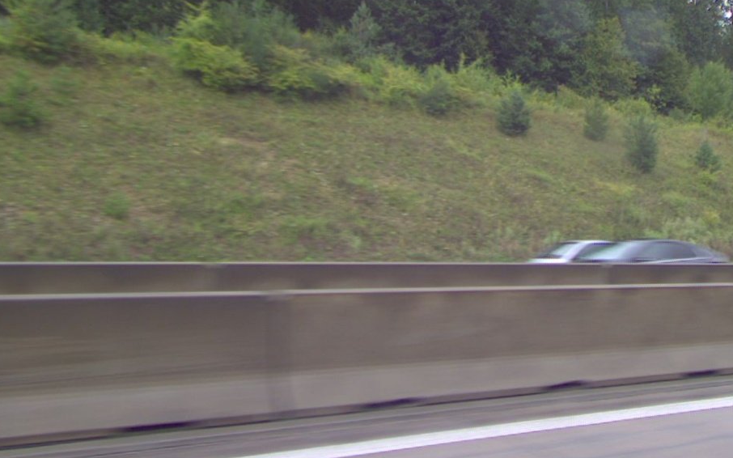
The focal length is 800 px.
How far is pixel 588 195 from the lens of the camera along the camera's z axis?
42214 mm

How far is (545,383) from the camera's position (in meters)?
7.94

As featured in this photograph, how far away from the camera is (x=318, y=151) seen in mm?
37214

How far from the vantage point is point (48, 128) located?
32760 mm

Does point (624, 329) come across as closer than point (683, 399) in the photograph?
No

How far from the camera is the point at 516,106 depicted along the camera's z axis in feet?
153

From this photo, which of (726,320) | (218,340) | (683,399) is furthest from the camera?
(726,320)

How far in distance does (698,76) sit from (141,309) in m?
58.1

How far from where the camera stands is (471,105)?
4768cm

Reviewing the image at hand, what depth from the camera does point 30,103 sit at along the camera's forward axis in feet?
107

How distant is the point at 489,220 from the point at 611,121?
21.5 m

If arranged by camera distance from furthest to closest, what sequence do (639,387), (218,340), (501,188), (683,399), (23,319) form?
(501,188)
(639,387)
(683,399)
(218,340)
(23,319)

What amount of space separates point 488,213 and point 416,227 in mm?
4501

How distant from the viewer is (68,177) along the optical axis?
30321 millimetres

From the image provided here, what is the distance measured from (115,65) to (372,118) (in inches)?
492

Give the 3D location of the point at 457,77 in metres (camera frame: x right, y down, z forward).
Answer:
(5.60, -8.84, 48.02)

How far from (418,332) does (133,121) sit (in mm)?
29580

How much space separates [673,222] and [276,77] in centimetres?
2251

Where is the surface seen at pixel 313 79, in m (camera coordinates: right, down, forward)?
(-2.65, -7.42, 41.80)

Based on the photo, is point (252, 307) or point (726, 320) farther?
point (726, 320)

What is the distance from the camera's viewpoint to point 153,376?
6.44 meters

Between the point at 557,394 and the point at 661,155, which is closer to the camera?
the point at 557,394

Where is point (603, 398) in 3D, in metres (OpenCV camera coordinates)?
(2.36, 1.62, 7.72)
